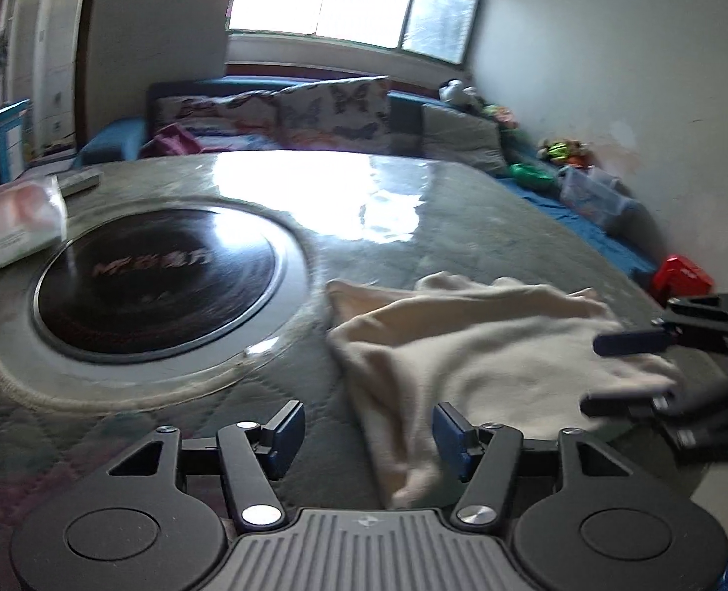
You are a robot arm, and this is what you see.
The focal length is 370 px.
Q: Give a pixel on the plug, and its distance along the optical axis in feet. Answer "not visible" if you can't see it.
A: not visible
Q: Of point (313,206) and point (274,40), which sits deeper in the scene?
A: Point (274,40).
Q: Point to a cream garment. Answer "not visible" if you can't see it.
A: (467,349)
